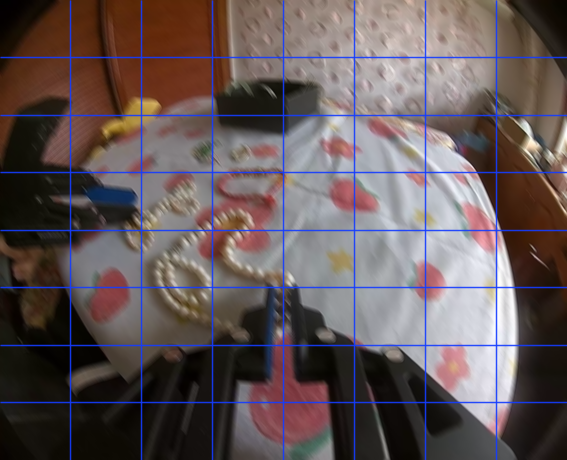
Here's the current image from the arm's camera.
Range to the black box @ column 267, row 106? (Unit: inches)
About 10.0in.
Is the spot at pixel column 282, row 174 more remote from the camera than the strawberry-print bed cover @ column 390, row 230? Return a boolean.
True
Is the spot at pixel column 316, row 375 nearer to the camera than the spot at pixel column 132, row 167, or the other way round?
The spot at pixel column 316, row 375.
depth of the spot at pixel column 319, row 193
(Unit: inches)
About 7.8in.
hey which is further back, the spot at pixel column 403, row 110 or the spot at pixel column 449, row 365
The spot at pixel column 403, row 110.
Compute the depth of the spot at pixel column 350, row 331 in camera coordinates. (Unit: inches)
About 4.8in.
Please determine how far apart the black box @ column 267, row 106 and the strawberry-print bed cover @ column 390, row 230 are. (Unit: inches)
About 8.7in.
